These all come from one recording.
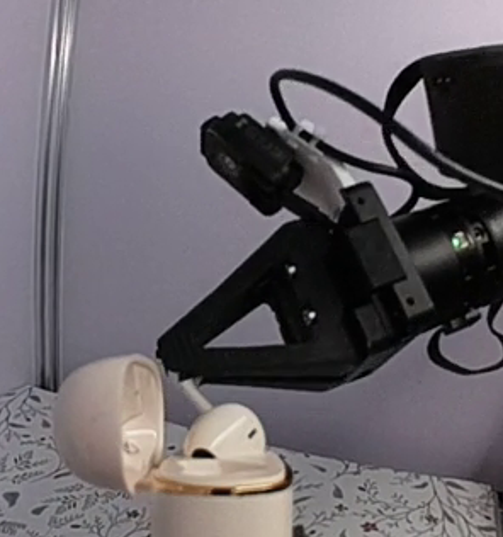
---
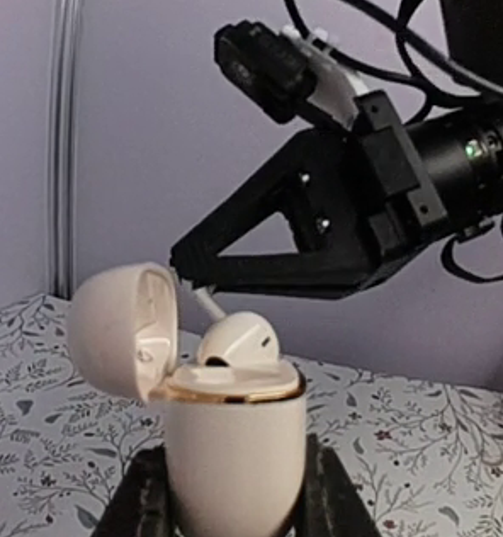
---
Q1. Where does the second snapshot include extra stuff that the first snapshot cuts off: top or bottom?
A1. Bottom

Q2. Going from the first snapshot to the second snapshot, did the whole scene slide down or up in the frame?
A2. Up

